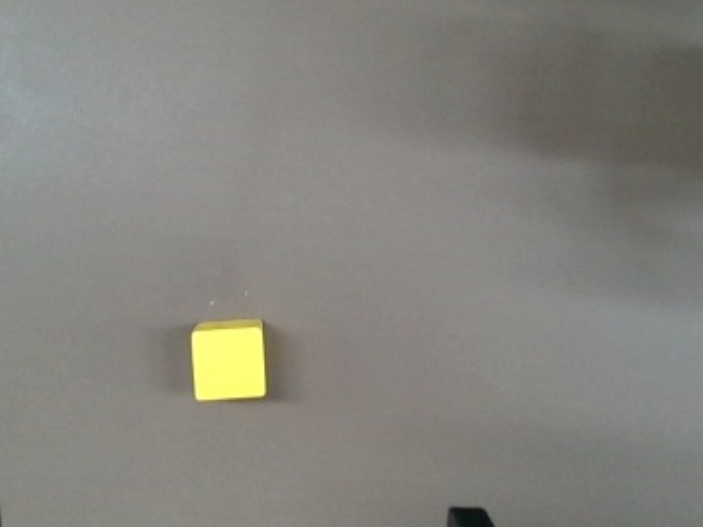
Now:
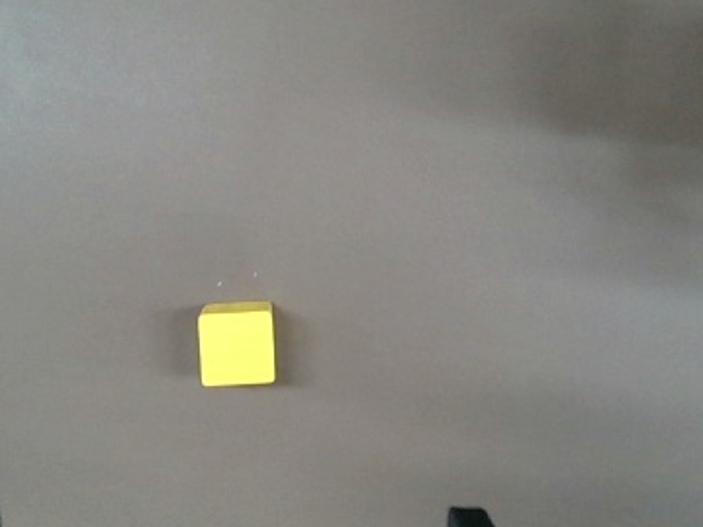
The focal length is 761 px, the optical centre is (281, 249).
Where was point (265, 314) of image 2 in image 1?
[256, 331]
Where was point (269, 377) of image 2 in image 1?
[260, 391]
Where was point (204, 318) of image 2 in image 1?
[197, 335]
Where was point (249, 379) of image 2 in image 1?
[241, 393]
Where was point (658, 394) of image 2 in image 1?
[638, 406]
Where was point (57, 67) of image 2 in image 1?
[56, 97]
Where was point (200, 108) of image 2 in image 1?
[192, 135]
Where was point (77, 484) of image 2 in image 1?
[74, 501]
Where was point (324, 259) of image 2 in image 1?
[312, 278]
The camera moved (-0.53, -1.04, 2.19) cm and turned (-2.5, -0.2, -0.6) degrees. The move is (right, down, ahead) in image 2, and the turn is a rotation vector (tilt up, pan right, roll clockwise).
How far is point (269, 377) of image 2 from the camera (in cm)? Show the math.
In image 1: (260, 391)
Lens distortion: small
Without the rotation = (260, 391) rotated by (2.5, 0.2, 0.6) degrees = (261, 357)
Parallax in y = 357 - 377 = -20 px
Pixels from centre = 357 - 249 = 108 px
Depth = (focal length × move down - pixels from centre × move ahead) / parallax = (761 × (-1.04) - 108 × 2.19) / (-20) = (-791.44 - 236.52) / (-20) = -1027.96 / (-20) = 51.4 cm
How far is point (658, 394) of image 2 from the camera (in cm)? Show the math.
In image 1: (638, 406)
Lens distortion: small
Without the rotation = (638, 406) rotated by (2.5, 0.2, 0.6) degrees = (637, 376)
Parallax in x = 637 - 658 = -21 px
Pixels from centre = 637 - 281 = 356 px
Depth = (focal length × move right - pixels from centre × move ahead) / parallax = (761 × (-0.53) - 356 × 2.19) / (-21) = (-403.33 - 779.64) / (-21) = -1182.97 / (-21) = 56.3 cm
